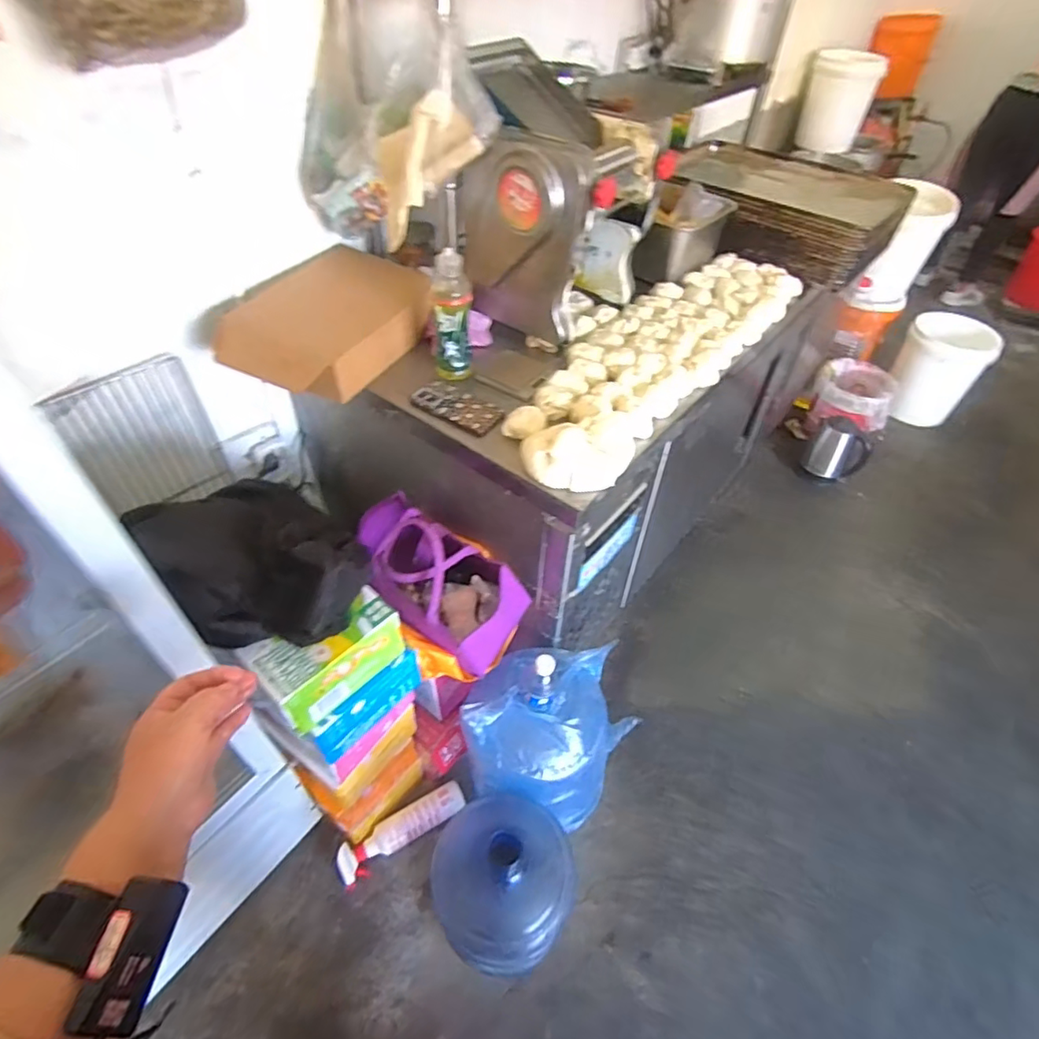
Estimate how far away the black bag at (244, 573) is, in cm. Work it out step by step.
Endpoints: (143, 556), (368, 558)
True span ≈ 32.3 cm
Span in pixels = sqrt((368 - 143)^2 + (558 - 556)^2) = 225 px
Focal length ≈ 580 px
Distance from the camera = focal length * true span / span in pixels = 580 * 32.3 / 225 = 83.3 cm
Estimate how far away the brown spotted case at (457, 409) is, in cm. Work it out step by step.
Endpoints: (419, 388), (496, 425)
True span ≈ 15.4 cm
Span in pixels = sqrt((496 - 419)^2 + (425 - 388)^2) = 85 px
Distance from the camera = focal length * true span / span in pixels = 580 * 15.4 / 85 = 105.1 cm
